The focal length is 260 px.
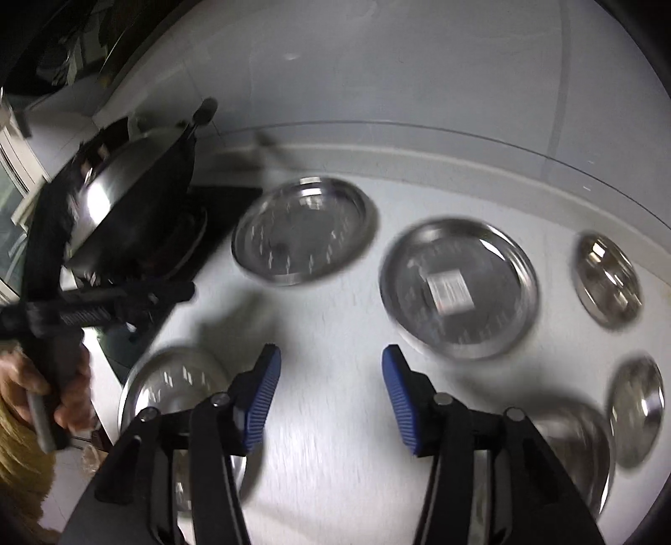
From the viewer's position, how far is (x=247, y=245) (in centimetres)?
35.6

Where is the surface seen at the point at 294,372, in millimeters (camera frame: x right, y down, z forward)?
(-38, 88, 240)

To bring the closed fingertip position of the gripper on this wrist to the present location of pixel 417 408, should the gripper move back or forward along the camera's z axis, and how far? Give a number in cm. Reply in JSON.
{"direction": "back", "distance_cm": 5.1}

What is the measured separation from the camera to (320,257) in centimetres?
31.4

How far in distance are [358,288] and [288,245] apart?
0.392 ft

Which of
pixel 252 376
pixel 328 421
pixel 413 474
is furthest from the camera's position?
pixel 328 421

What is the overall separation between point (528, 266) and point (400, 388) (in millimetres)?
259

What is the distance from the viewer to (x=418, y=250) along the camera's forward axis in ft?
0.944

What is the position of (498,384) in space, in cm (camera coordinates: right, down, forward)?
(15.3, 9.4, 18.8)

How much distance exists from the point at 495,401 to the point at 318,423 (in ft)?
0.533

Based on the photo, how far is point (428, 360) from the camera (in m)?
0.219

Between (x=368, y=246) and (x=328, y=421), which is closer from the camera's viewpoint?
(x=328, y=421)

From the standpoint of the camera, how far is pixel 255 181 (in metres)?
0.458

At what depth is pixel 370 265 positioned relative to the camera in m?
0.292

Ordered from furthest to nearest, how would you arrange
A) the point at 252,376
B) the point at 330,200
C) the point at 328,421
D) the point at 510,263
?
1. the point at 330,200
2. the point at 510,263
3. the point at 328,421
4. the point at 252,376

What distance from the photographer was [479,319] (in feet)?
0.744

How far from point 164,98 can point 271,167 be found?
1.111 ft

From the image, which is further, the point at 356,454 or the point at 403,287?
the point at 403,287

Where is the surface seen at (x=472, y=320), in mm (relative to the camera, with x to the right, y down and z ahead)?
(139, 38, 229)

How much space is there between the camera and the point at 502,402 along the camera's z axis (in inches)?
7.01

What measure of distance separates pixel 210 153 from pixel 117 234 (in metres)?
0.371

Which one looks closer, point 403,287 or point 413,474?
point 413,474

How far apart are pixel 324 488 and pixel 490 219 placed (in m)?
0.361

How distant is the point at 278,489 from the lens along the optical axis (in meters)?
0.175

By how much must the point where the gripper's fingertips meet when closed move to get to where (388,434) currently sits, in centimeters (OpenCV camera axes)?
(4.7, 9.4, 6.1)

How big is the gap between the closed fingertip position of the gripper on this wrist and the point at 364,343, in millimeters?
119

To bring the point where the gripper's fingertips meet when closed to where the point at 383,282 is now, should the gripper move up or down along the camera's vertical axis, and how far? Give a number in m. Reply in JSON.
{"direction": "up", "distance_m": 0.036}
